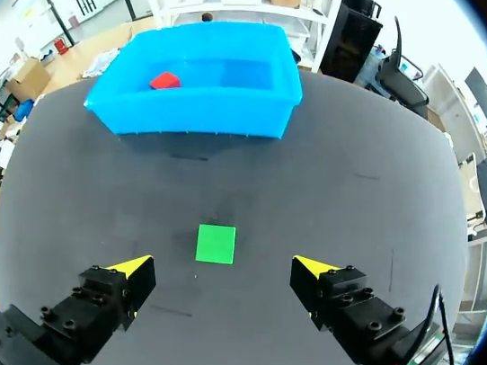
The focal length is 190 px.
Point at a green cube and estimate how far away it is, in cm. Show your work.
Location: (216, 244)
Edge pixels: (214, 263), (217, 225)
Apparent size = √((217 - 214)² + (263 - 225)²) = 38 px
Physical size ≈ 2.9 cm
Distance = focal length × physical size / apparent size = 190 × 2.9 / 38 = 14.5 cm
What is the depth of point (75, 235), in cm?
16.7
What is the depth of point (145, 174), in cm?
18.9
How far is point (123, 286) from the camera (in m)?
0.063
